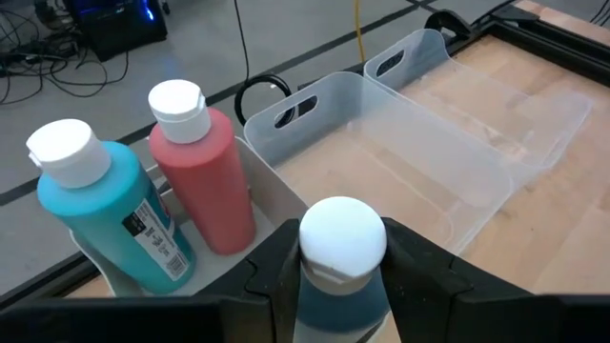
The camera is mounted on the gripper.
1. Which is more close to camera, the blue paint bottle at pixel (106, 214) or the pink-red paint bottle at pixel (202, 176)? Tell me briefly.
The blue paint bottle is the nearer one.
2. For the dark grey paint bottle at pixel (342, 277) and point (86, 105), whose distance to the camera is larger? Tell me briefly.
Point (86, 105) is deeper.
3. In this picture, how far from the camera is point (133, 177)? Roughly is fine. Tell me briefly.
About 17 centimetres.
4. depth from camera for point (269, 292)
Roughly is fine. Tell me briefly.
Roughly 6 centimetres.
5. Which is farther out, point (489, 222) or point (435, 65)? Tell me briefly.
Point (435, 65) sits farther back.
